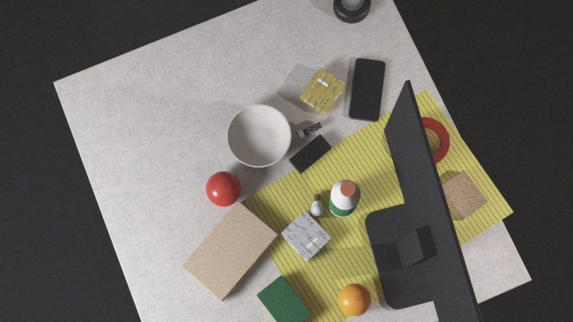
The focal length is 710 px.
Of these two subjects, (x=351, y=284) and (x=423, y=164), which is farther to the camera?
(x=351, y=284)

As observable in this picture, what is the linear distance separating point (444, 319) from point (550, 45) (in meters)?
1.587

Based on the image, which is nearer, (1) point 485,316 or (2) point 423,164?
(2) point 423,164

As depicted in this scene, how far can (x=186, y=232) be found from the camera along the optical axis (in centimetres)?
159.2

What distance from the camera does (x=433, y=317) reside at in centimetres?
154.1

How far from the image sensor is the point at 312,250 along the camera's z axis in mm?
1548

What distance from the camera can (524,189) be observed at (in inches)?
98.56

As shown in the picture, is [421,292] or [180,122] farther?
[180,122]

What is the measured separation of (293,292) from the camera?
60.26 inches

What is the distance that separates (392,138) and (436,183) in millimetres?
289

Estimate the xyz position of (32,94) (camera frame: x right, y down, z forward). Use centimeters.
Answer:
(-93.3, -24.3, 261.4)

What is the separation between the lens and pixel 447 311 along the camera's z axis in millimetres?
1336

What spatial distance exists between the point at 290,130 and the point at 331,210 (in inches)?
7.90

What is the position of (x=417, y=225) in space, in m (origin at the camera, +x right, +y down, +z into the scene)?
(0.261, 0.129, 1.420)

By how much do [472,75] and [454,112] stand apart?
6.13 inches

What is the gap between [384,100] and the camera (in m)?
1.650

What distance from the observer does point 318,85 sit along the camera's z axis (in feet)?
5.355
